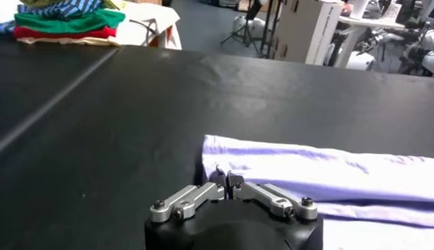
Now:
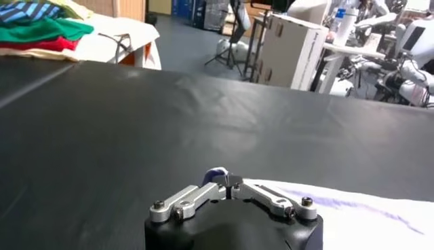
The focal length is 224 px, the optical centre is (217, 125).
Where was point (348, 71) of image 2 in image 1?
[368, 44]
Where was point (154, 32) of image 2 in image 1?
[174, 15]
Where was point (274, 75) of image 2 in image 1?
[289, 51]
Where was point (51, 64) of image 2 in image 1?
[100, 49]
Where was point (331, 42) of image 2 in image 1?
[348, 15]
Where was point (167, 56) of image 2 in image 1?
[186, 36]
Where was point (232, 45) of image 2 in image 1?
[248, 22]
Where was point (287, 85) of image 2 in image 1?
[302, 61]
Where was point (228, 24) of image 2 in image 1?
[244, 0]
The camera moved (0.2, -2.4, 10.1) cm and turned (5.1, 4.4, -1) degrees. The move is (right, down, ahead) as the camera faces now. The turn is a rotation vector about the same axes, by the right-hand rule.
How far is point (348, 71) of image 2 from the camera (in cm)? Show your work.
Same point in image 1: (368, 44)
Lens distortion: small
With the camera's turn undone = (368, 44) rotated by (-5.1, -4.4, 1) degrees = (342, 71)
Parallax in x = 342 - 348 = -6 px, too small to triangulate
Estimated depth ≈ 199.6 cm
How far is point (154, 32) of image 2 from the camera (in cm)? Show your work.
Same point in image 1: (174, 15)
Lens distortion: small
With the camera's turn undone = (174, 15) rotated by (-5.1, -4.4, 1) degrees = (160, 36)
Parallax in x = 160 - 154 = 6 px, too small to triangulate
Estimated depth ≈ 93.2 cm
